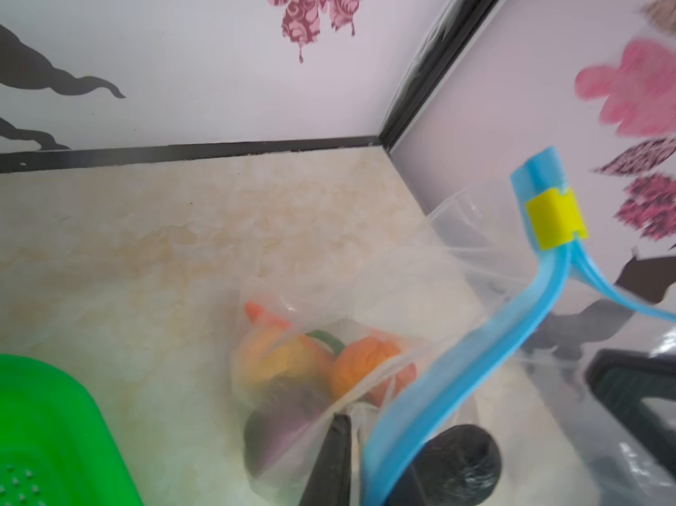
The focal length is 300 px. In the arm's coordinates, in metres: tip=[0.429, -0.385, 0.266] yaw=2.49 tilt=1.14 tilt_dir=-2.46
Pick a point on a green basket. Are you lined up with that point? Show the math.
Green basket: pixel (24, 475)
Spot straight below the gripper: (357, 433)
Gap right in the image ≈ -0.136 m
Gap up in the image ≈ -0.005 m
Image right, in the arm's axes = (cos(yaw), sin(yaw)) = (cos(2.49), sin(2.49)) = (-0.795, 0.606)
Image up, in the arm's axes = (-sin(yaw), cos(yaw)) = (-0.606, -0.795)
Move = gap right · image right + gap up · image up = -0.136 · (-0.795, 0.606) + (-0.005) · (-0.606, -0.795) = (0.111, -0.078) m
Goal = tip + move = (0.429, -0.385) + (0.111, -0.078) = (0.540, -0.463) m
Length of the move = √(0.111² + (-0.078)²) = 0.136 m
Lined up (within 0.02 m)? 0.136 ≥ 0.02, so no
